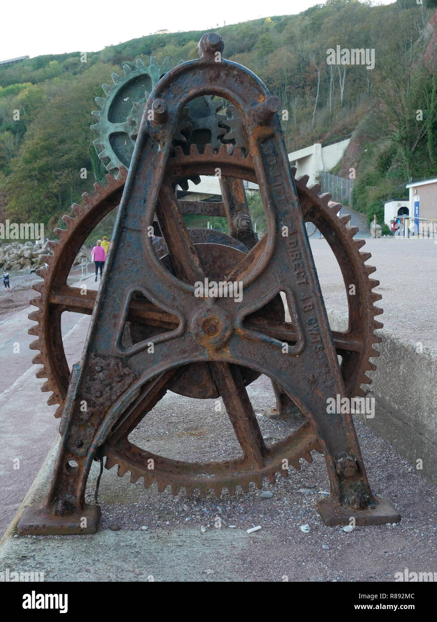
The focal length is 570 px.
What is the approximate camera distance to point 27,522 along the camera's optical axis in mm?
2705

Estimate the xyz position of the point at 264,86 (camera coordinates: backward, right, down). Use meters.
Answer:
(-2.81, 0.23, -1.11)

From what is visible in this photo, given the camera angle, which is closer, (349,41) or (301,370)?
(301,370)

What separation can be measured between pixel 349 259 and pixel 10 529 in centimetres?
223

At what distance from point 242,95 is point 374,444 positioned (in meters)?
2.36

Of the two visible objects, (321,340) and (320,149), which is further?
(320,149)

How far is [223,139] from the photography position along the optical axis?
9.95ft

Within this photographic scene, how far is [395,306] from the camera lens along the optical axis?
187 inches

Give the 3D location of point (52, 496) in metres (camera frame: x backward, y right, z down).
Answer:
(-2.78, -0.81, 0.91)

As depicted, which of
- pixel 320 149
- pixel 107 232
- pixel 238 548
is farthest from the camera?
pixel 320 149

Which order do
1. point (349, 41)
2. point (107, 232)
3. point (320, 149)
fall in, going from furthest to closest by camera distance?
point (349, 41) → point (320, 149) → point (107, 232)

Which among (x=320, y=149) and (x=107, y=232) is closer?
(x=107, y=232)

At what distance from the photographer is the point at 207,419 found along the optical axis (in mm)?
4500

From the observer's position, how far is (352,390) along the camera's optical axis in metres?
3.18

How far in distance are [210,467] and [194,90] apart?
1899mm

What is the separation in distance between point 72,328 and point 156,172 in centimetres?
903

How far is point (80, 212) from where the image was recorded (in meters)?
3.08

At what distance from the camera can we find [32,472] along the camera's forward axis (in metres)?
4.78

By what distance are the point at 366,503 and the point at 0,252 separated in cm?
5625

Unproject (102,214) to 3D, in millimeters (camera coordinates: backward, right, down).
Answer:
(-3186, -652, -544)

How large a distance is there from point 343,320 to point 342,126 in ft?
233

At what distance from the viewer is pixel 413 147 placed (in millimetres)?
45156

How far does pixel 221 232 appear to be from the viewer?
12.4 feet
